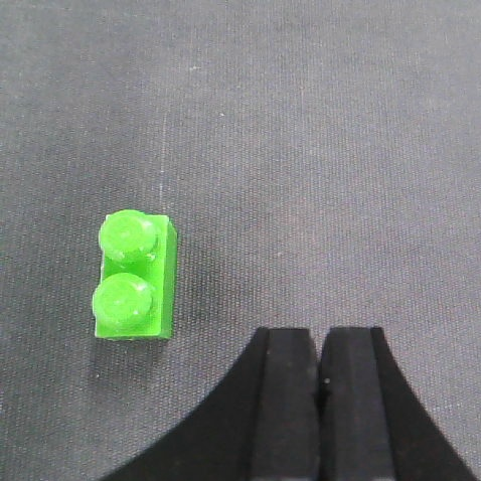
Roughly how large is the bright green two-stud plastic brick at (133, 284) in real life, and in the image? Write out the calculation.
Actual size ≈ 6.3 cm
Endpoints: (130, 338), (139, 211)
Size in the image = √((139 - 130)² + (338 - 211)²) = 127 px
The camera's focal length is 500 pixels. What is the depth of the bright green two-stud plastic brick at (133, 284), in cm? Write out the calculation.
Depth = focal length · actual size / size in the image = 500 · 6.3 / 127 = 24.8 cm
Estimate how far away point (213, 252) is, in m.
0.299
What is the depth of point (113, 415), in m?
0.268
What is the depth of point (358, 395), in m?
0.084
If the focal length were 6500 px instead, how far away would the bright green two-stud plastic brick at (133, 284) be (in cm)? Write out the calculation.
Depth = focal length · actual size / size in the image = 6500 · 6.3 / 127 = 322.4 cm
